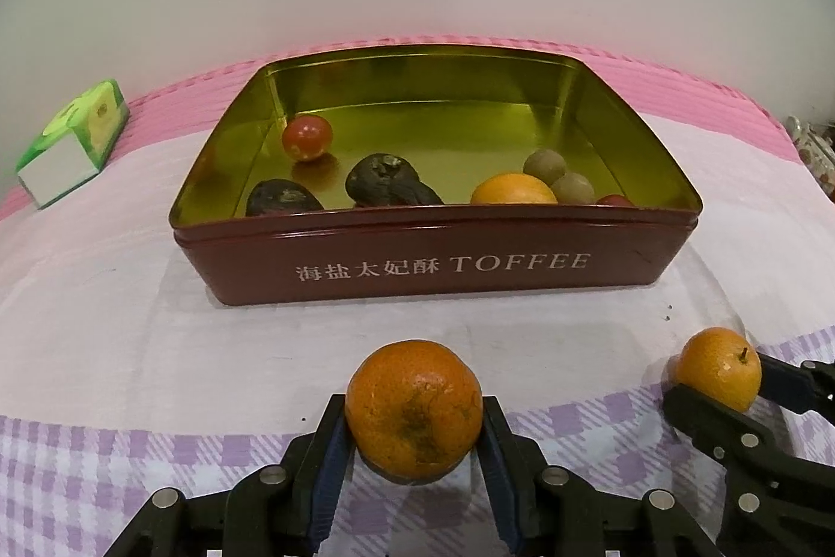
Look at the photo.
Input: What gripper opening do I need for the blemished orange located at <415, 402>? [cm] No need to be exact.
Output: 4
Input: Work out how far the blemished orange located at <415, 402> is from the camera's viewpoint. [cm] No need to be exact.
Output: 10
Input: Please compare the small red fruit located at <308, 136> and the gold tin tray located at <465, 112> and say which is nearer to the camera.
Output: small red fruit
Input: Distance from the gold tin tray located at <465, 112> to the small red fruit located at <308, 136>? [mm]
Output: 121
